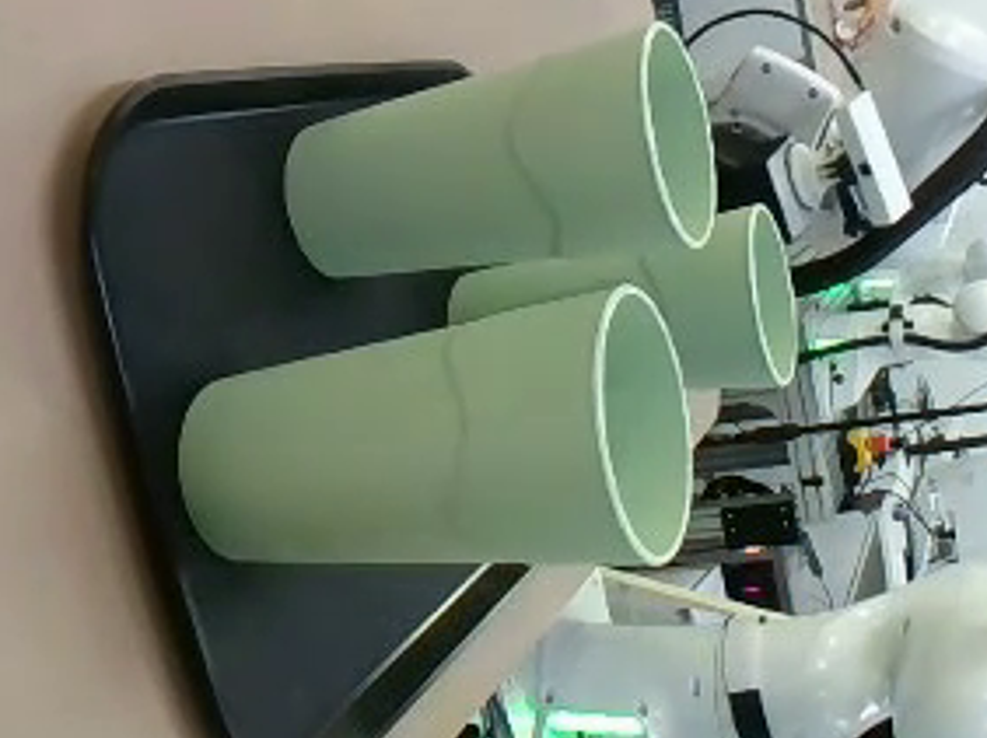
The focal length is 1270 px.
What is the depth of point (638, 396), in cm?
41.9
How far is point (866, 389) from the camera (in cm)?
247.0
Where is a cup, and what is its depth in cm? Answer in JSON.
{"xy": [575, 155], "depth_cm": 42.2}
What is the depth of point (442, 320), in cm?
60.3
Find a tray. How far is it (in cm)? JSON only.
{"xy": [306, 655], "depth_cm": 46.0}
